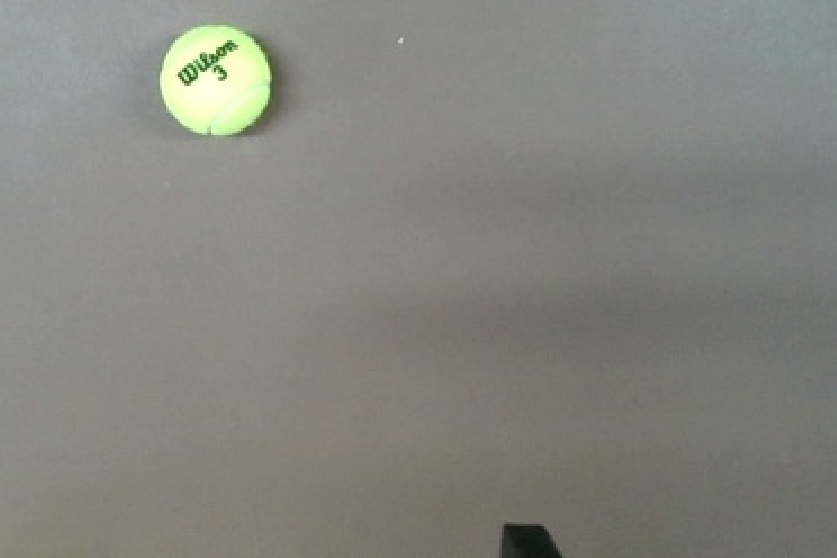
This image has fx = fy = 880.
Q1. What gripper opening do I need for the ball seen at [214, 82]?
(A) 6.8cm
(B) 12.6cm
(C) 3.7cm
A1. (A) 6.8cm

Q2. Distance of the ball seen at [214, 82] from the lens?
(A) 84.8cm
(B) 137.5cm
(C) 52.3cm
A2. (C) 52.3cm

